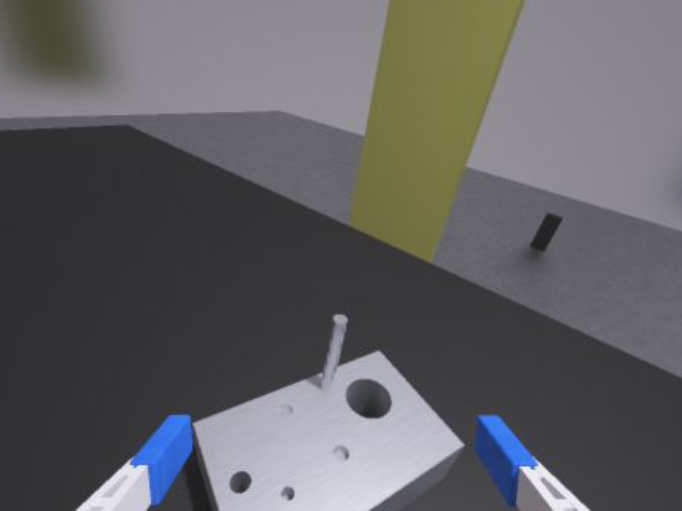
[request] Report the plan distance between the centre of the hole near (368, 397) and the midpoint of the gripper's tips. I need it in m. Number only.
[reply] 0.097
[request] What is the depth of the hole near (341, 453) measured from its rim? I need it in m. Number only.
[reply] 0.006
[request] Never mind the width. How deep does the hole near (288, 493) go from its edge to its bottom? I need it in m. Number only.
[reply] 0.011
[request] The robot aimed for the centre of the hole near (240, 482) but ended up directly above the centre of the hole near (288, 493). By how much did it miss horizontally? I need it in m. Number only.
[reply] 0.028
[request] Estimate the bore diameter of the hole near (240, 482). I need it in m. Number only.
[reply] 0.012
